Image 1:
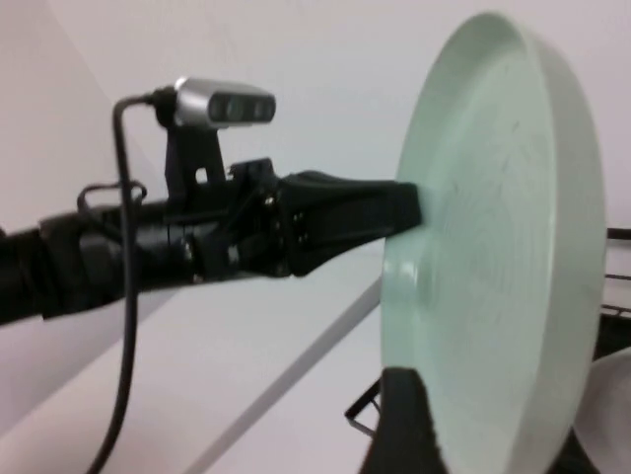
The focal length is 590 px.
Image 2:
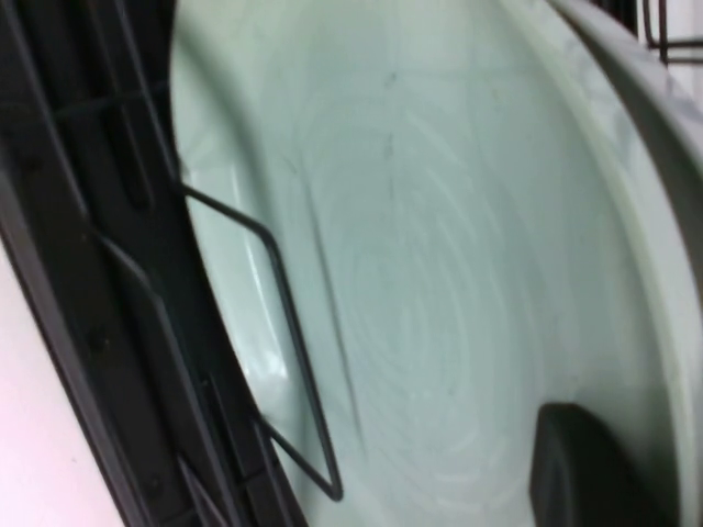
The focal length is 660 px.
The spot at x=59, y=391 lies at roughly 26.4 centimetres from the camera.
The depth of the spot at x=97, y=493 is 28.5 centimetres.
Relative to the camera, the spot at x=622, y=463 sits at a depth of 9.5 centimetres.
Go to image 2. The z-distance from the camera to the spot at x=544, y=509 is 10.8 centimetres.
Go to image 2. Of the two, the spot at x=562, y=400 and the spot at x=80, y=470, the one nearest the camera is the spot at x=562, y=400.
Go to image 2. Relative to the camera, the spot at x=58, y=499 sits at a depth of 27.7 centimetres.
